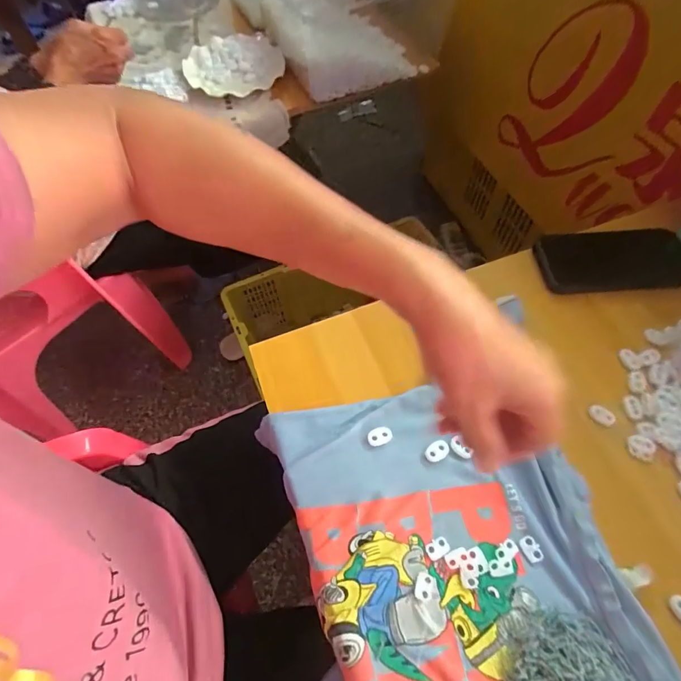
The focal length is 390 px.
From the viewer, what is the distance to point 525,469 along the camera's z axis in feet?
1.13

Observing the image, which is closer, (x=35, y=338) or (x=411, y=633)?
(x=411, y=633)

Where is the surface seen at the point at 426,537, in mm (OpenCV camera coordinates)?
(71, 164, 329)

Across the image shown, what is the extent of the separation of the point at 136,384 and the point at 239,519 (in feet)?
2.09

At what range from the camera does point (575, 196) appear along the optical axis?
0.68 meters

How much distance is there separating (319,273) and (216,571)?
1.328 ft

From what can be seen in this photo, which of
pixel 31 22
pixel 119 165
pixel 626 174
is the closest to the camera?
pixel 119 165

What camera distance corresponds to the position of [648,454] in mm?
351

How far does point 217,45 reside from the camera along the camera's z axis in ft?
2.48

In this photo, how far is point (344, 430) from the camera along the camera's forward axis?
0.37 meters

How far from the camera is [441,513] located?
1.112 ft

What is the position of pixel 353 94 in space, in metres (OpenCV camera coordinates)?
(0.024, -0.459, 0.731)

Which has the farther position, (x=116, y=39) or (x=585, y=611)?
(x=116, y=39)

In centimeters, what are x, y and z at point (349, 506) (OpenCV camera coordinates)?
(0.7, 14.4, 34.2)

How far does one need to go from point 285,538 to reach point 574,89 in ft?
3.15

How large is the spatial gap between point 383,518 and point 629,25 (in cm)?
68.8

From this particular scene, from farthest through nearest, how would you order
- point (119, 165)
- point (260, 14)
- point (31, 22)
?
point (31, 22) → point (260, 14) → point (119, 165)

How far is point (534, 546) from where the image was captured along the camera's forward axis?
32.1 cm

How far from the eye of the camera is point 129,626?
0.22 metres

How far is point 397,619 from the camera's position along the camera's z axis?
0.30 m

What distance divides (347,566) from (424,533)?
0.07 m

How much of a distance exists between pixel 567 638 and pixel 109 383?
1.00 m

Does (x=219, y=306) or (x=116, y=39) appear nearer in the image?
(x=116, y=39)
